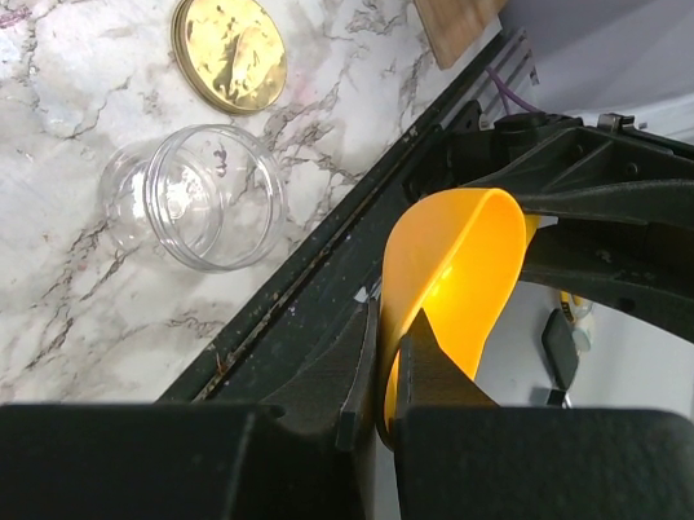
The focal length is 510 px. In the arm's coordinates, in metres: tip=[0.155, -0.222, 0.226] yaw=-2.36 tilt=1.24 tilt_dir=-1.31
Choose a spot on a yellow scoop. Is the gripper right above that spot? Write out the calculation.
Yellow scoop: at (442, 243)
Spot straight below the gripper: (74, 306)
Error right in the image ~ 0.005 m
Error up in the image ~ 0.021 m
Image right, in the arm's axes = (cos(yaw), sin(yaw)) = (cos(-2.36), sin(-2.36)) = (-0.710, -0.704)
Image up, in the arm's axes = (-sin(yaw), cos(yaw)) = (0.704, -0.710)
Move = error right * image right + error up * image up = 0.005 * (-0.710, -0.704) + 0.021 * (0.704, -0.710) = (0.011, -0.018) m
Goal = tip + move = (0.155, -0.222) + (0.011, -0.018) = (0.166, -0.240) m
Distance to move = sqrt(0.011**2 + (-0.018)**2) = 0.021 m
Lined up (within 0.02 m)? 0.021 >= 0.02, so no
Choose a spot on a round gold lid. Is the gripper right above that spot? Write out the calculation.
Round gold lid: at (229, 51)
Spot straight below the gripper: (74, 306)
Error right in the image ~ 0.079 m
Error up in the image ~ 0.170 m
Image right, in the arm's axes = (cos(yaw), sin(yaw)) = (cos(-2.36), sin(-2.36)) = (-0.710, -0.704)
Image up, in the arm's axes = (-sin(yaw), cos(yaw)) = (0.704, -0.710)
Move = error right * image right + error up * image up = 0.079 * (-0.710, -0.704) + 0.170 * (0.704, -0.710) = (0.064, -0.176) m
Goal = tip + move = (0.155, -0.222) + (0.064, -0.176) = (0.219, -0.398) m
Distance to move = sqrt(0.064**2 + (-0.176)**2) = 0.187 m
Lined up (within 0.02 m)? 0.187 >= 0.02, so no
